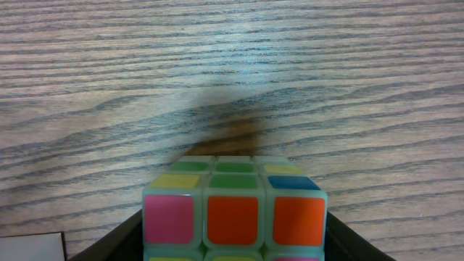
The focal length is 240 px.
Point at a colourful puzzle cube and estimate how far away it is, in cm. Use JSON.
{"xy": [297, 201], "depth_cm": 6.9}
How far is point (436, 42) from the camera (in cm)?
11.9
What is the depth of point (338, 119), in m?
0.122
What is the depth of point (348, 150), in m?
0.123
